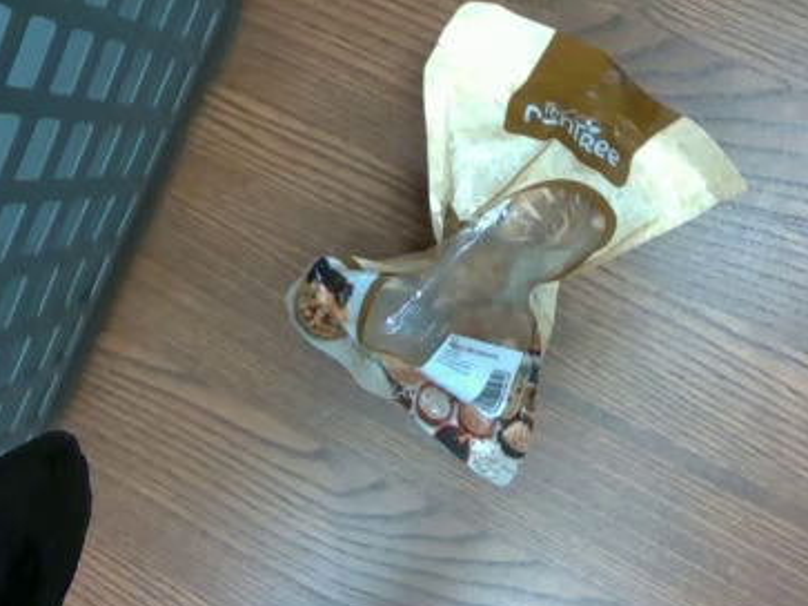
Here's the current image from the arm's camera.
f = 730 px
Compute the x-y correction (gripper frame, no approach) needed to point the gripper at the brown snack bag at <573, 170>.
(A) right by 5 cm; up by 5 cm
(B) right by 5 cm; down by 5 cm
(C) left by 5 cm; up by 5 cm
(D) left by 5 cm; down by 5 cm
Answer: (B) right by 5 cm; down by 5 cm
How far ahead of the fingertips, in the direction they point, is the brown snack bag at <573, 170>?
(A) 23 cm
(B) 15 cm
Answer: (A) 23 cm
